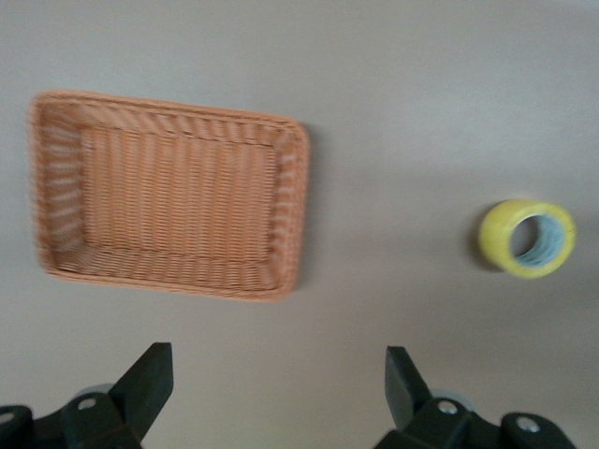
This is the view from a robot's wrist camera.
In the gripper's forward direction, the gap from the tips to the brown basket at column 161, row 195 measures 14 in.
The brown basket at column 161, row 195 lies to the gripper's left.
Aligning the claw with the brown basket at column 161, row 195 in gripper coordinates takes 8 in left and 3 in up.
